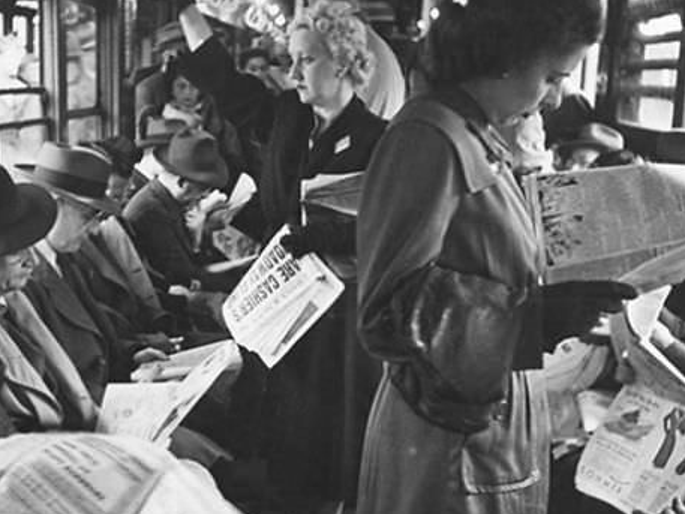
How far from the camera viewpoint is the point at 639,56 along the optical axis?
23.4ft

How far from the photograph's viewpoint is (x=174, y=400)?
2261 mm

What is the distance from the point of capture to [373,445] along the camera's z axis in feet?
5.71

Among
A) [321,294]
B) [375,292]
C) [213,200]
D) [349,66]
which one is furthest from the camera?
[213,200]

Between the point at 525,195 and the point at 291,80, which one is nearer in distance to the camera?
the point at 525,195

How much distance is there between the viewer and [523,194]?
5.80 ft

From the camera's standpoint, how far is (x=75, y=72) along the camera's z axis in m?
6.37

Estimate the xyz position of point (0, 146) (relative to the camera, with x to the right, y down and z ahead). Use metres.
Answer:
(-1.63, -0.53, 4.73)

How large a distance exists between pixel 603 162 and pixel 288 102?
6.05 feet

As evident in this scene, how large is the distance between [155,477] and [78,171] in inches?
93.5

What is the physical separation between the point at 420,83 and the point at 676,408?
1009 mm

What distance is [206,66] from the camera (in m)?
3.17

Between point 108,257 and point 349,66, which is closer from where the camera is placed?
point 349,66

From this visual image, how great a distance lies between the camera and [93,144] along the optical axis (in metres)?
5.10

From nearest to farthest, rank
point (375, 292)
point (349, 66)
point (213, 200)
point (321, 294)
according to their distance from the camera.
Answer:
point (375, 292), point (321, 294), point (349, 66), point (213, 200)

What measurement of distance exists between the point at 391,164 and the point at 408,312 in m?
0.23

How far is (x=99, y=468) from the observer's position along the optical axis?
4.53ft

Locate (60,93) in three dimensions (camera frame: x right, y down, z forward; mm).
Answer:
(-1586, -921, 5608)

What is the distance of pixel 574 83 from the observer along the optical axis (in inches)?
332

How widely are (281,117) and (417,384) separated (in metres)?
1.48

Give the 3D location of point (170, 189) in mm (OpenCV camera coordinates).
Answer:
(-745, -292, 4335)

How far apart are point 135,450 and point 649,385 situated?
133cm

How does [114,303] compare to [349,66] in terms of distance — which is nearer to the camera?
[349,66]
